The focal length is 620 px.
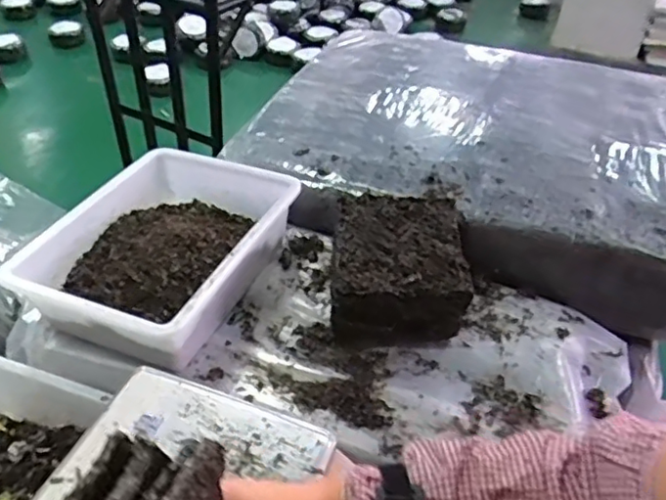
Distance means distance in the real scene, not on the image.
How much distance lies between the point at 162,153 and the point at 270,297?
308 millimetres

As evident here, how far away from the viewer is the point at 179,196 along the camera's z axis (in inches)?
41.30

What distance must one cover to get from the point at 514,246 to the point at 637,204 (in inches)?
8.17

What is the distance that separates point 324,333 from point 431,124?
49.2 centimetres

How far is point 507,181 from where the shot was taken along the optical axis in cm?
101.3

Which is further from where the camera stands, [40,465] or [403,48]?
[403,48]

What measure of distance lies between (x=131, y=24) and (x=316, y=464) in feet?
4.50

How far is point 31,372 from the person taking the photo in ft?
2.80

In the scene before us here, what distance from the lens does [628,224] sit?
0.93 m

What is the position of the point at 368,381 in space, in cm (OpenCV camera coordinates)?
(4.6, 17.0, 80.3)

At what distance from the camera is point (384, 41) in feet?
4.79

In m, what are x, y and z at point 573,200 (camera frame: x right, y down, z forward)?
(0.378, -0.078, 0.973)

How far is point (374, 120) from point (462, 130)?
0.16 metres

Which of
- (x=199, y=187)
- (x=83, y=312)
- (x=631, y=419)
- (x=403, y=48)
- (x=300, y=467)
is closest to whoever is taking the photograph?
(x=631, y=419)

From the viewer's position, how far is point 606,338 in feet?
2.90

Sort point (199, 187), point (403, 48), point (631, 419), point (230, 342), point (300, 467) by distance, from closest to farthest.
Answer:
point (631, 419) < point (300, 467) < point (230, 342) < point (199, 187) < point (403, 48)

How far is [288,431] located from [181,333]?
189 mm

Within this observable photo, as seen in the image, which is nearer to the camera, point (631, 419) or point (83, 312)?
point (631, 419)

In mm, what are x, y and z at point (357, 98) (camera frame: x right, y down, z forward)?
(49, -301, 1239)

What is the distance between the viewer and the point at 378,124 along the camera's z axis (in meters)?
1.15

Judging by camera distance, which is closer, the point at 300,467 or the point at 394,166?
the point at 300,467

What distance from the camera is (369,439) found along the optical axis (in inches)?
29.36

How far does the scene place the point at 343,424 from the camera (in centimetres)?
75.9
